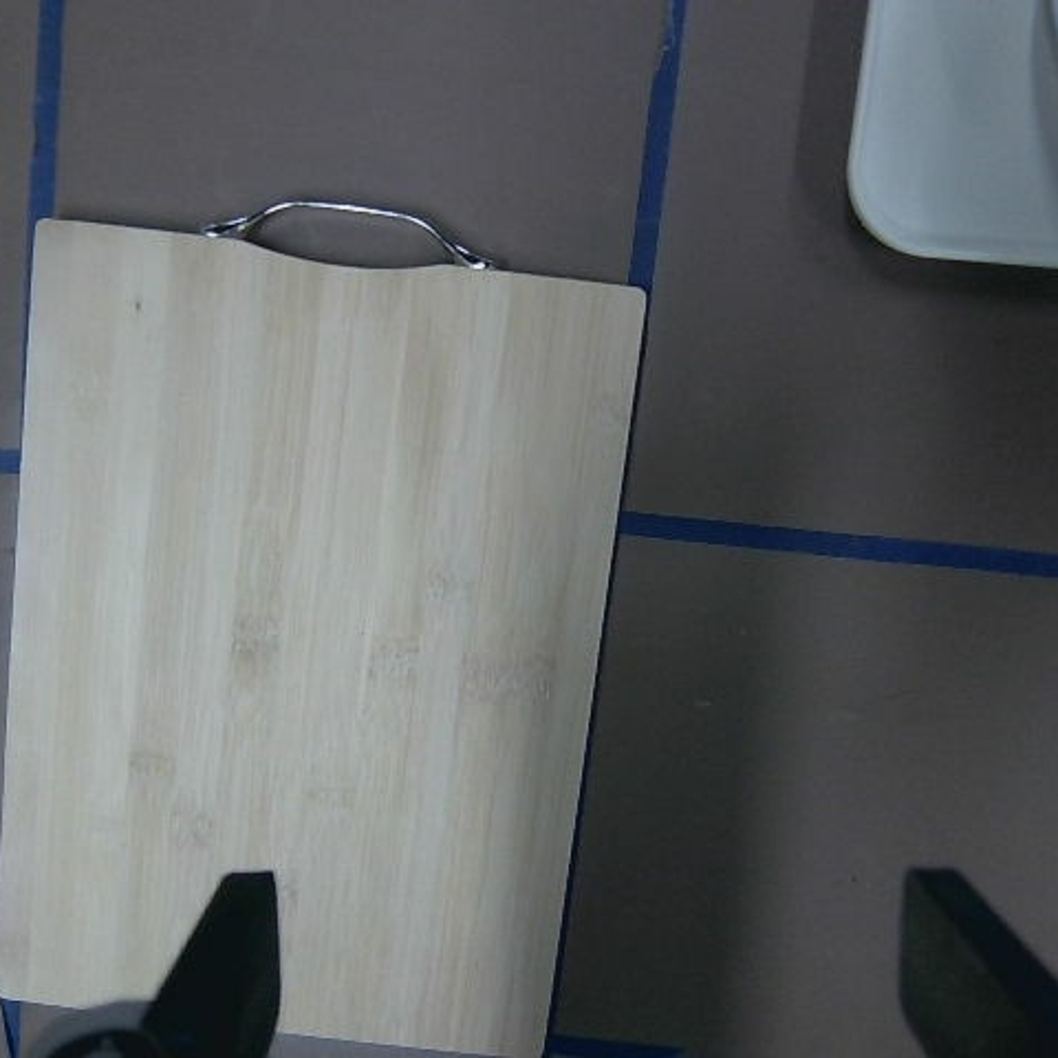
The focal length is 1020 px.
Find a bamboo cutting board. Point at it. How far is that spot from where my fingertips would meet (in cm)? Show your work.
Where the fingertips would meet: pixel (581, 899), depth ≈ 16.0 cm
Bamboo cutting board: pixel (322, 486), depth ≈ 41.3 cm
Forward = object depth - fingertip depth = 41.3 - 16.0 = 25.3 cm
Right of the fingertips ≈ -8.5 cm
Down from the fingertips ≈ -7.7 cm
Straight-line distance = sqrt(forward^2 + right^2 + down^2) = sqrt(25.3^2 + (-8.5)^2 + (-7.7)^2) = 27.8 cm
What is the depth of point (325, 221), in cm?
41.1
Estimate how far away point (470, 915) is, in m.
0.440
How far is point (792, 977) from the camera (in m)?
0.453
